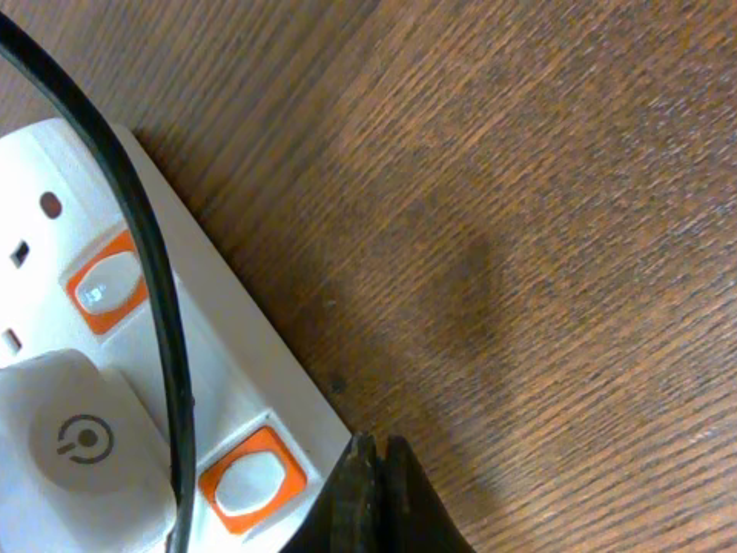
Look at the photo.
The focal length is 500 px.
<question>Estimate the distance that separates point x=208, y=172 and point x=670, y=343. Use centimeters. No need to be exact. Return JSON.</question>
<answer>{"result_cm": 11}</answer>
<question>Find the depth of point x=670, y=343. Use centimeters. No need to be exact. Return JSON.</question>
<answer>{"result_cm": 9}</answer>
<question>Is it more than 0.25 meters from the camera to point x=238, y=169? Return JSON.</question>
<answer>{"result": false}</answer>
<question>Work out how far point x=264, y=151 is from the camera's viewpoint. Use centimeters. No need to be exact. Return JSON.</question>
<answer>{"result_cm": 12}</answer>
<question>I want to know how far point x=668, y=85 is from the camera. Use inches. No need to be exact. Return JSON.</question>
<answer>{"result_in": 3}</answer>
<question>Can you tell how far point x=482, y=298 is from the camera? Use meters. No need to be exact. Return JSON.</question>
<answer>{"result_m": 0.10}</answer>
